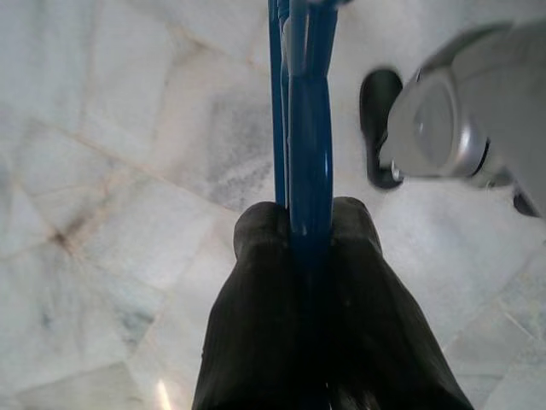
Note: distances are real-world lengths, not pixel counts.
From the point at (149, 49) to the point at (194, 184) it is two hundred fifty-two millimetres.
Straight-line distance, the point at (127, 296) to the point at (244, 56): five hundred twenty-six millimetres.
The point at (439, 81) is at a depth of two hundred forty-six millimetres.
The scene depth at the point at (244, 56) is six hundred millimetres.
